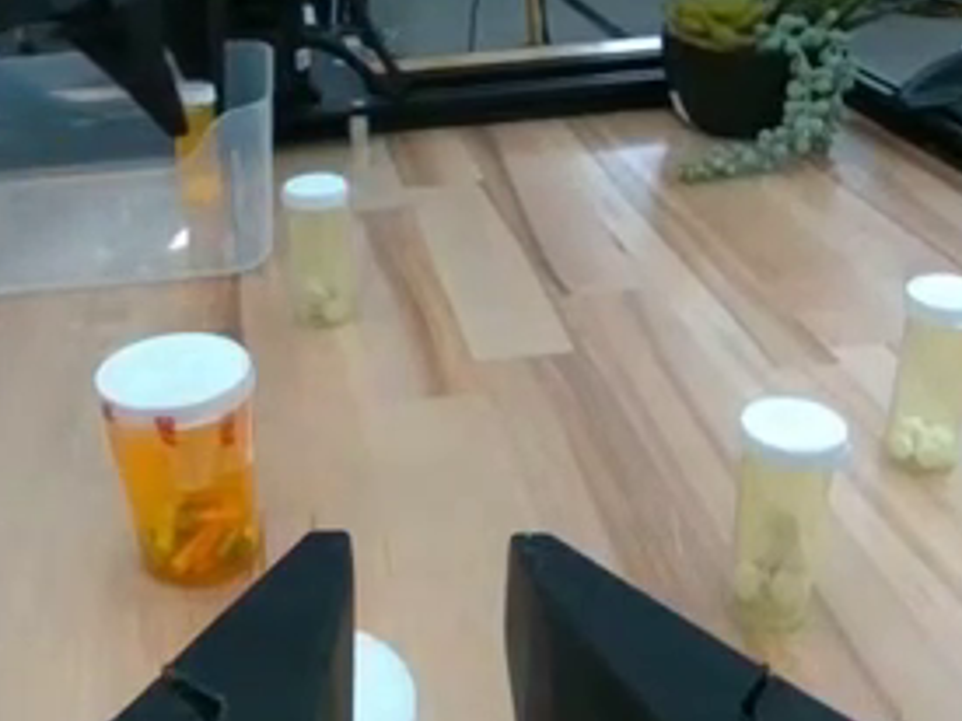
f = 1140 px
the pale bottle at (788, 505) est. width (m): 0.022
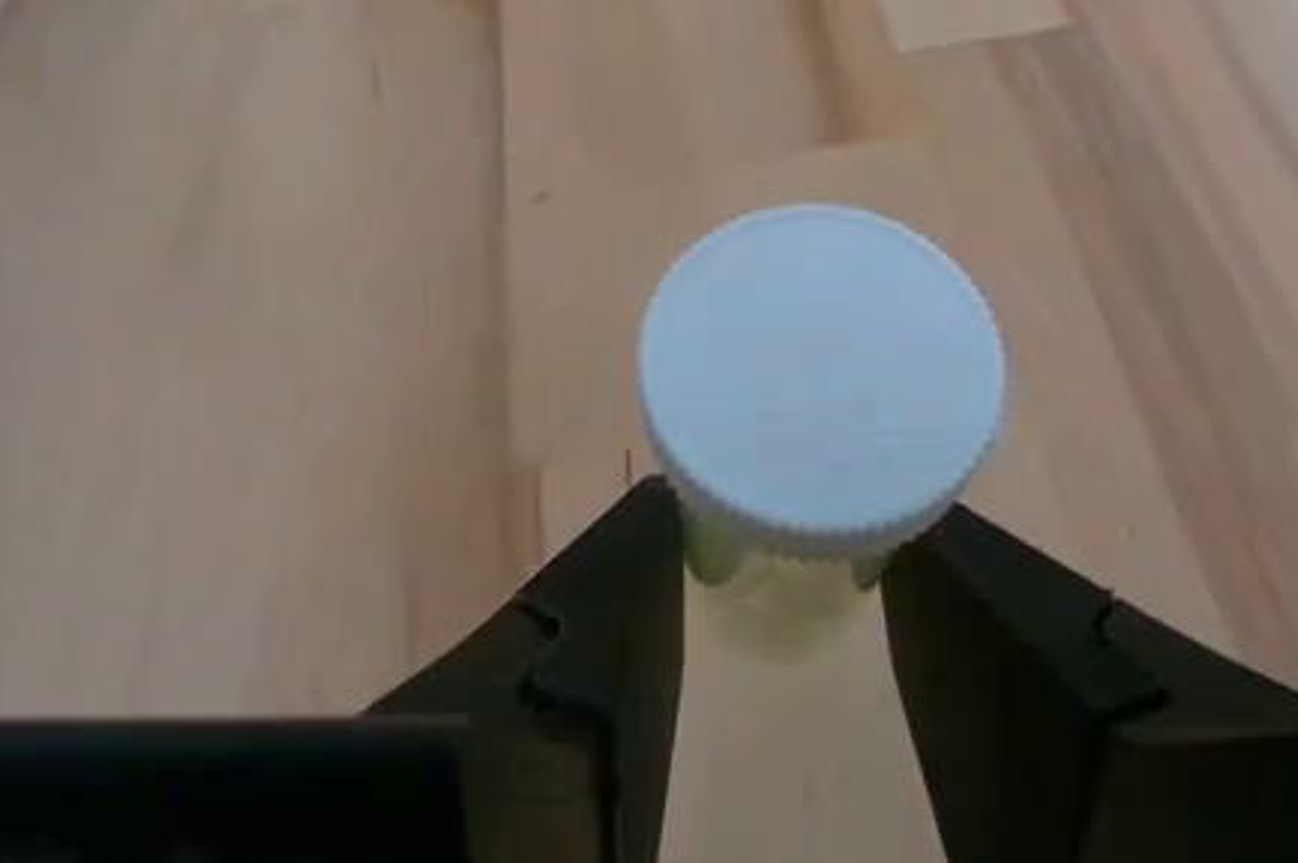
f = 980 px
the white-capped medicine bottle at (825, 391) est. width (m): 0.026
